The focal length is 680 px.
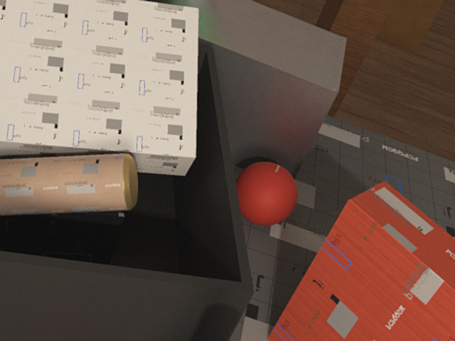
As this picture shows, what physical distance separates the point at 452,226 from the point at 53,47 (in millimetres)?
639

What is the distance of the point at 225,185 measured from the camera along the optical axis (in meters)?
0.65

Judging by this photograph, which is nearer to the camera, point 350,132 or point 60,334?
point 60,334

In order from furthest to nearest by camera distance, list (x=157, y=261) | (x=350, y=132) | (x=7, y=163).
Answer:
1. (x=350, y=132)
2. (x=157, y=261)
3. (x=7, y=163)

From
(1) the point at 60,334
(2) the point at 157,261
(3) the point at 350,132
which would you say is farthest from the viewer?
(3) the point at 350,132

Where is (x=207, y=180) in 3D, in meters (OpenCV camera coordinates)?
(-0.021, 0.010, 0.723)

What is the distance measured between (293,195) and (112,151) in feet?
0.87

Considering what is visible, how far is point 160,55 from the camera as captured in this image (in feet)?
2.36

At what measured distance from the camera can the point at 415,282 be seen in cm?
59.0

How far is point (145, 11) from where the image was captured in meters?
0.73

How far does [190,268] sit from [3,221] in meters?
0.21

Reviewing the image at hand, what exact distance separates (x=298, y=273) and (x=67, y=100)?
0.35 m

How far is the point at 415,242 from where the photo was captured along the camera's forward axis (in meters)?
0.60

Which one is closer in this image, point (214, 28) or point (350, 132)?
point (214, 28)

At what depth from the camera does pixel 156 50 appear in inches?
28.33

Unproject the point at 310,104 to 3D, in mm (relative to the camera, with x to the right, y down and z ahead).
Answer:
(107, -85, 881)

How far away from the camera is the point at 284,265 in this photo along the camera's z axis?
0.84m

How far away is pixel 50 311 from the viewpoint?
1.788ft

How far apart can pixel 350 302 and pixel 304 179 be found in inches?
14.17

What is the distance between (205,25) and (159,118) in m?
0.24

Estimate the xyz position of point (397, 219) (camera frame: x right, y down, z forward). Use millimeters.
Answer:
(153, 44, 615)

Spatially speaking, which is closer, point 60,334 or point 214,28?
point 60,334

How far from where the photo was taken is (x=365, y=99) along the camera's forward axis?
10.115 ft
